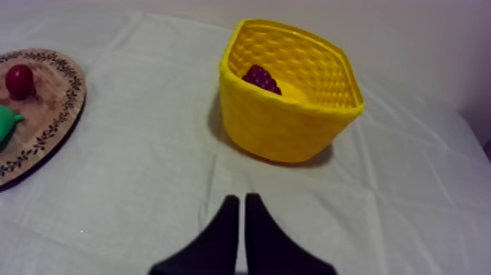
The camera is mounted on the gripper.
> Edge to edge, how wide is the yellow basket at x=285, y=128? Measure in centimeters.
15.9 cm
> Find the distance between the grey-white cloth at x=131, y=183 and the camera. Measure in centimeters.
28.5 cm
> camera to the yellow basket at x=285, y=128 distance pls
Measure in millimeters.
306 mm
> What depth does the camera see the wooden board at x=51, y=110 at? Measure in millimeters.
310 mm
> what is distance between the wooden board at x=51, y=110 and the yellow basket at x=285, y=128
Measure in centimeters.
30.6 cm
